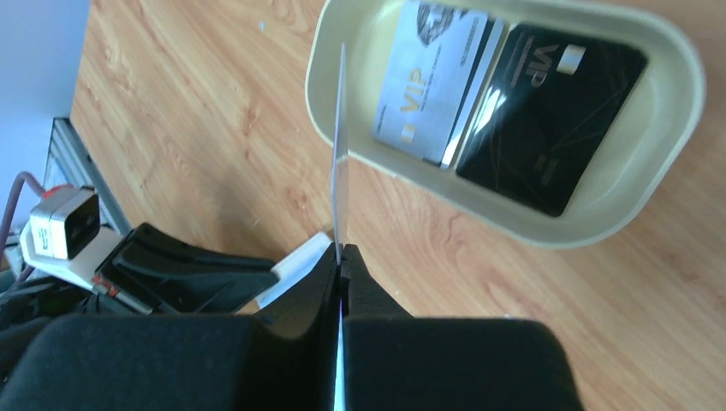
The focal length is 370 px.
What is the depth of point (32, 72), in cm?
51.9
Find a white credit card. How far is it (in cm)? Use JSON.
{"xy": [439, 30], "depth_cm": 21.2}
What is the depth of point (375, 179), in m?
0.267
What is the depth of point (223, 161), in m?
0.366
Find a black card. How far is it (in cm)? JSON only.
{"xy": [566, 76], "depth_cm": 18.2}
